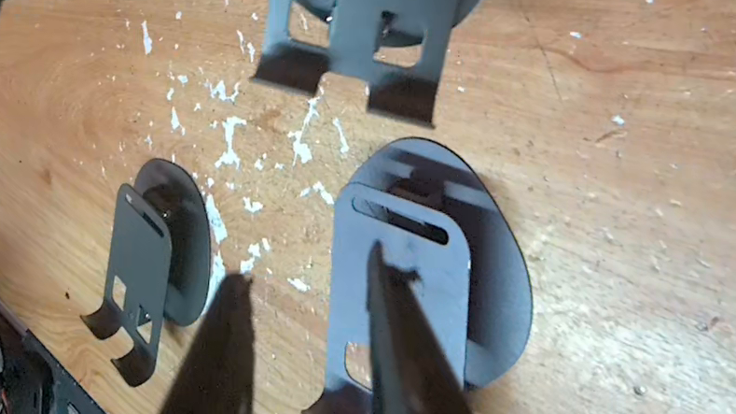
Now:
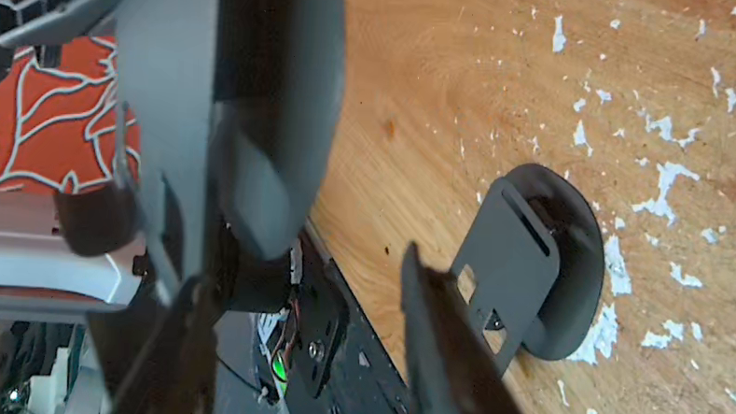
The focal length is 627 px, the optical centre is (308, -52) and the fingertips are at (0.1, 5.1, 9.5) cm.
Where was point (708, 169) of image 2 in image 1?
[249, 112]
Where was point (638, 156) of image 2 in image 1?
[211, 121]
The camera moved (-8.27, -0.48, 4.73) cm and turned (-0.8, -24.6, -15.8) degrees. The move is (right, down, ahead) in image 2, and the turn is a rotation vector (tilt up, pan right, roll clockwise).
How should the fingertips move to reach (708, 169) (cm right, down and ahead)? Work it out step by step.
Same point in image 1: (249, 112)
Lens distortion: small
Without the rotation = (249, 112) rotated by (0.8, 24.6, 15.8) degrees = (478, 124)
Disparity in x = 478 - 708 = -230 px
Pixels from centre = 478 - 308 = 170 px
Depth = (focal length * move right - pixels from centre * move ahead) / disparity = (627 * (-8.27) - 170 * 4.73) / (-230) = (-5185.29 - 804.1) / (-230) = -5989.39 / (-230) = 26.0 cm
Right of the camera ≈ 16.6 cm
Down from the camera ≈ 8.6 cm
Offset = (right, down, depth) - fingertips = (16.6, 8.6, 26.0) - (0.1, 5.1, 9.5) = (16.5, 3.5, 16.5) cm
Would closing now pinch that exact spot? no
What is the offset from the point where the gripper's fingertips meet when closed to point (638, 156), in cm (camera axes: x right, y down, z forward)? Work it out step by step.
Same point in image 1: (211, 121)
Lens distortion: small
Without the rotation = (211, 121) rotated by (0.8, 24.6, 15.8) degrees = (438, 118)
Disparity in x = 438 - 638 = -200 px
Pixels from centre = 438 - 308 = 130 px
Depth = (focal length * move right - pixels from centre * move ahead) / disparity = (627 * (-8.27) - 130 * 4.73) / (-200) = (-5185.29 - 614.9) / (-200) = -5800.19 / (-200) = 29.0 cm
Right of the camera ≈ 15.3 cm
Down from the camera ≈ 9.0 cm
Offset = (right, down, depth) - fingertips = (15.3, 9.0, 29.0) - (0.1, 5.1, 9.5) = (15.2, 3.9, 19.5) cm
Would closing now pinch that exact spot? no
